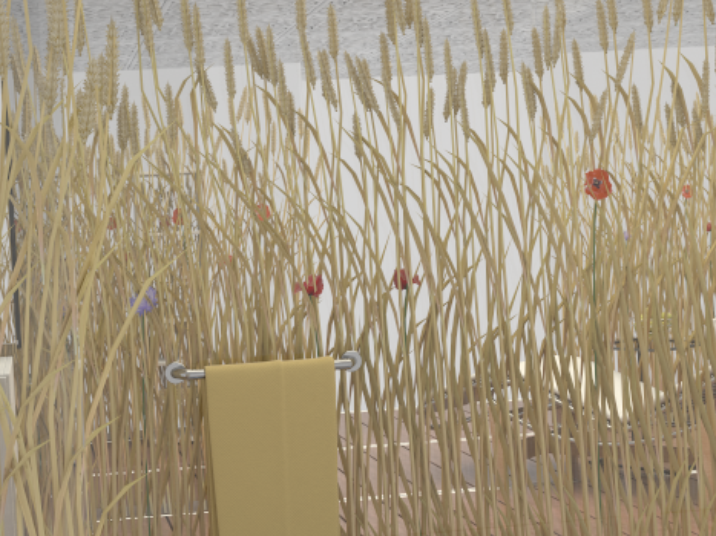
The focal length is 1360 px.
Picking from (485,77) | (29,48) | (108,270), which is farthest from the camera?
(485,77)

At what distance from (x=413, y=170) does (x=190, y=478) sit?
2.78ft

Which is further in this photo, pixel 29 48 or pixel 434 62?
pixel 434 62

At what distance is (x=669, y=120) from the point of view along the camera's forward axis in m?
3.22

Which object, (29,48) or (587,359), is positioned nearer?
(29,48)

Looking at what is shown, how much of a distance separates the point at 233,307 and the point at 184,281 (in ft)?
0.41

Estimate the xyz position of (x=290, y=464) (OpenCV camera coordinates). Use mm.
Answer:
(-147, 425, 2948)

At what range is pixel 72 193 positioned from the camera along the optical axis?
2.91m

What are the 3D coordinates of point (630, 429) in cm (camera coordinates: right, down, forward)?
(62, 37, 322)

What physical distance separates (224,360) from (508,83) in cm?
90

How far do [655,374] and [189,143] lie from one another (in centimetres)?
120

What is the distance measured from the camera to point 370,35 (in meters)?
3.05

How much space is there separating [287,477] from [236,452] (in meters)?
0.12

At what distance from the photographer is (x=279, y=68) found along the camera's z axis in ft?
9.87

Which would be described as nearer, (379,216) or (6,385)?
(6,385)

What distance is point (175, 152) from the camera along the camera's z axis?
2.96 meters

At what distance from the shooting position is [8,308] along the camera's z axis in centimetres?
167

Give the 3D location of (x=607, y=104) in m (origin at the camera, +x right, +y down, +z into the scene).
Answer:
(0.57, -0.37, 3.19)

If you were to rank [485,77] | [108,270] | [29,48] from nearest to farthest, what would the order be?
1. [29,48]
2. [108,270]
3. [485,77]

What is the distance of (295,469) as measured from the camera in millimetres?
2951

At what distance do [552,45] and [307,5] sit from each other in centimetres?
57

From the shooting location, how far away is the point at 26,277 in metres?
1.67

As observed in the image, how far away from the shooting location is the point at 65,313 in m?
1.69
